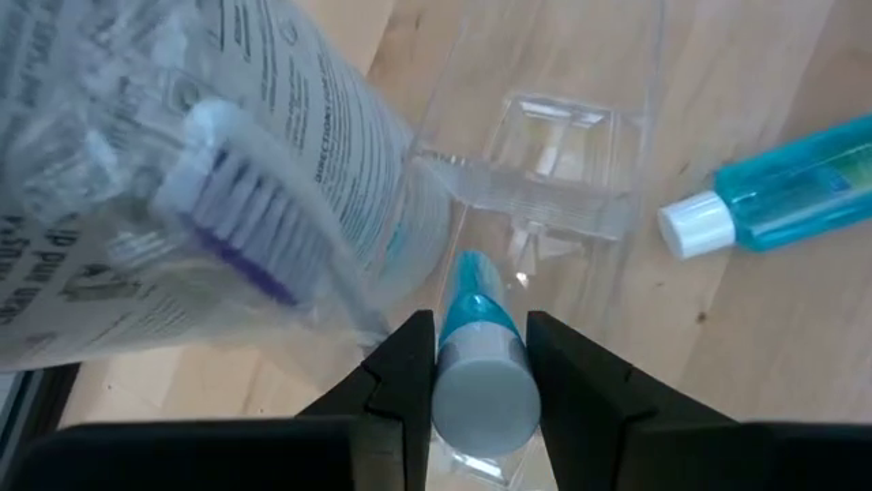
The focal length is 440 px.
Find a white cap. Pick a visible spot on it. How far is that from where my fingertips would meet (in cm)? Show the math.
Where the fingertips would meet: pixel (480, 327), depth ≈ 11.0 cm
White cap: pixel (698, 229), depth ≈ 16.6 cm
Ahead = object depth − fingertip depth = 16.6 − 11.0 = 5.6 cm
Right of the fingertips ≈ 8.8 cm
Down from the fingertips ≈ -2.7 cm
Straight-line distance = √(ahead² + right² + down²) = √(5.6² + 8.8² + (-2.7)²) = 10.8 cm
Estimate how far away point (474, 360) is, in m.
0.078
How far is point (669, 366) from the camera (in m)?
0.182
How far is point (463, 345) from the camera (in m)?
0.085
